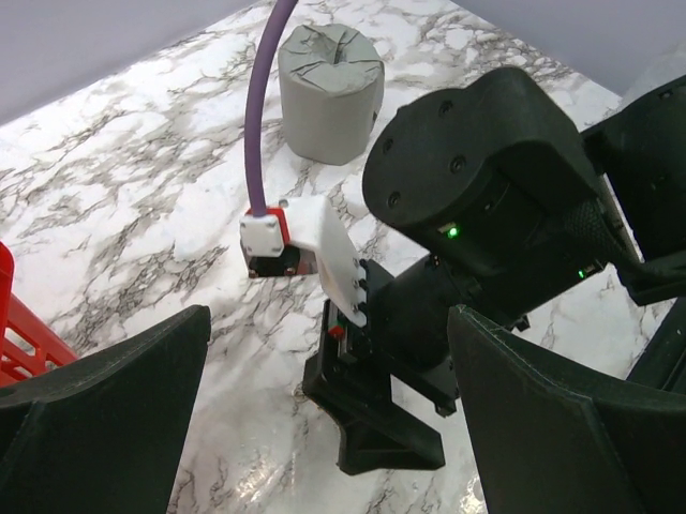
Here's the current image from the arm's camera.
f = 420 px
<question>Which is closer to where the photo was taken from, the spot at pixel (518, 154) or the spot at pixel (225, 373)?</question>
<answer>the spot at pixel (518, 154)</answer>
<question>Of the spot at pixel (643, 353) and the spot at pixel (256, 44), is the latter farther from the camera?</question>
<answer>yes</answer>
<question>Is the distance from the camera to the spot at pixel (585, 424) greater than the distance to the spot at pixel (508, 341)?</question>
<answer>no</answer>
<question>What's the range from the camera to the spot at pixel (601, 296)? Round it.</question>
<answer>~0.44 m</answer>
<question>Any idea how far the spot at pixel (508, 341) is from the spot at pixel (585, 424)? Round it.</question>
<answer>~0.04 m</answer>
